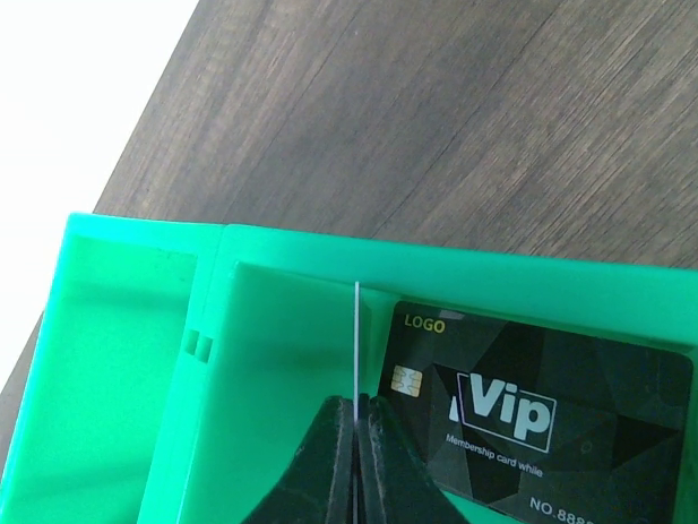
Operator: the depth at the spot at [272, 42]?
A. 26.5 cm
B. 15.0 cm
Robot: A. 26.5 cm
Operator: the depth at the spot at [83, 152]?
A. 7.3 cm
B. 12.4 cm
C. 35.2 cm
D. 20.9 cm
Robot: C. 35.2 cm
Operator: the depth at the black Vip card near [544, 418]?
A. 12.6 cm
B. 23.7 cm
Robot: A. 12.6 cm
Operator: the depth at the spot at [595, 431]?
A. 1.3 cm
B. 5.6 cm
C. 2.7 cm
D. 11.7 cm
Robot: D. 11.7 cm
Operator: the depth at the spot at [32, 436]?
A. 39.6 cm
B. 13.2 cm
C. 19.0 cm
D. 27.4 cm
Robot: C. 19.0 cm
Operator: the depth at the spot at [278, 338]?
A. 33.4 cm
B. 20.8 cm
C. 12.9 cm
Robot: C. 12.9 cm
